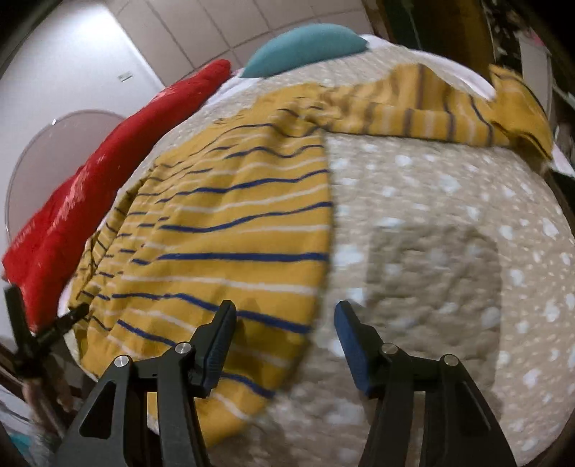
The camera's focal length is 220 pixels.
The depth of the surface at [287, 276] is 15.2 centimeters.
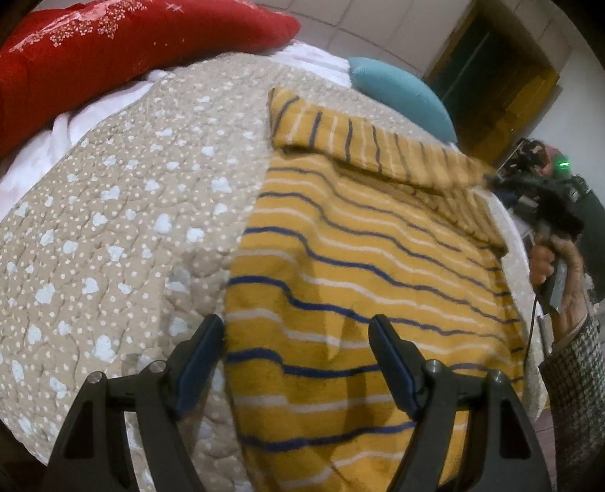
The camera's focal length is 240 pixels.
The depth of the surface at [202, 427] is 8.9 centimeters.
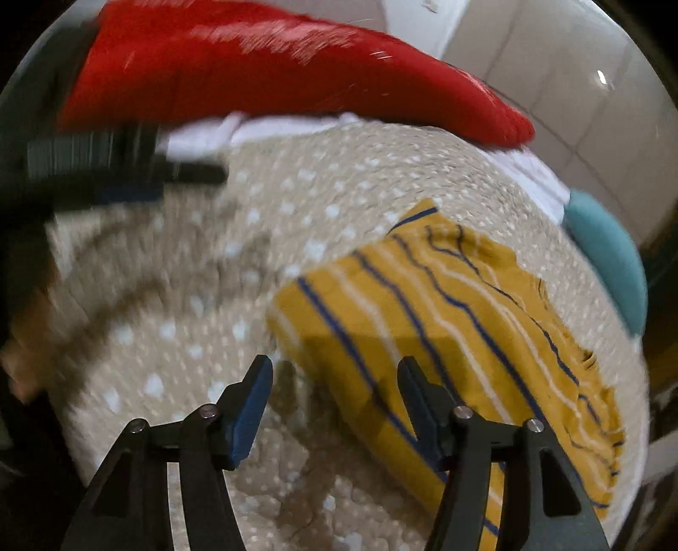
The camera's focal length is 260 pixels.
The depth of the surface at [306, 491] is 11.5 centimeters.
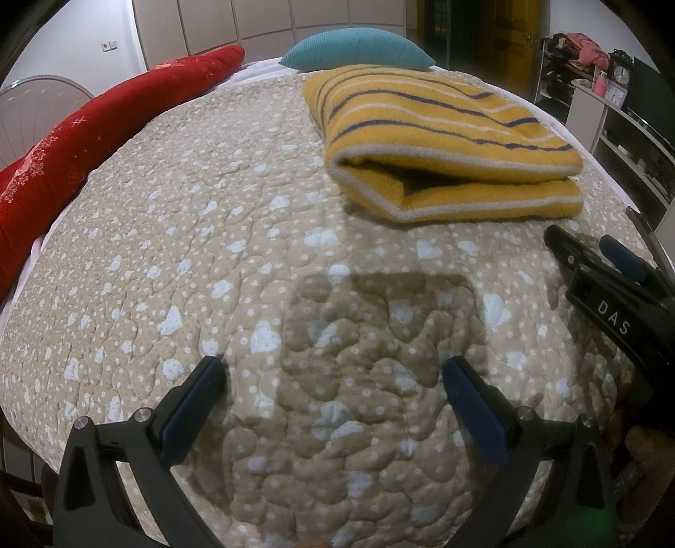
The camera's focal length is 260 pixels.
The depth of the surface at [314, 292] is 12.3 centimeters.
